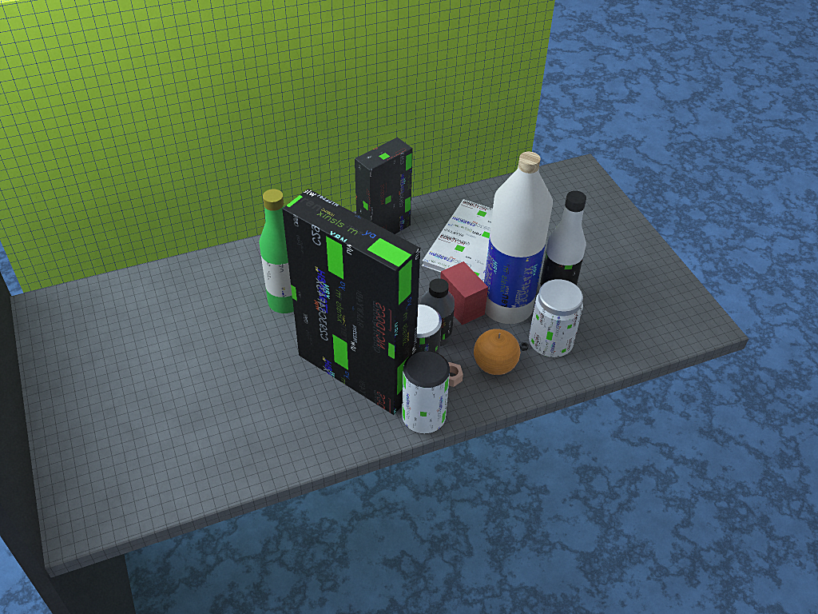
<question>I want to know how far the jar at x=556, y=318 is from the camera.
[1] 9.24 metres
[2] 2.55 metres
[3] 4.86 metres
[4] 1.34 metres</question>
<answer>[4]</answer>
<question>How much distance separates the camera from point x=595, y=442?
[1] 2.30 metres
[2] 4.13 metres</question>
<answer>[1]</answer>
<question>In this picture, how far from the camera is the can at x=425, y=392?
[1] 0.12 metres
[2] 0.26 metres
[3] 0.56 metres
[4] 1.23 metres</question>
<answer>[4]</answer>
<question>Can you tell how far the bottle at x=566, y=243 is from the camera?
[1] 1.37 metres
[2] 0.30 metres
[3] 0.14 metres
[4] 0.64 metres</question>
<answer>[1]</answer>
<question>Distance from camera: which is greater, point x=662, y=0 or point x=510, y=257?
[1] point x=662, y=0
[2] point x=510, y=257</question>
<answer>[1]</answer>
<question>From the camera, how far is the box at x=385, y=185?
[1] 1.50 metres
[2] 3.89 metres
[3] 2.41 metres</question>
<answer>[1]</answer>
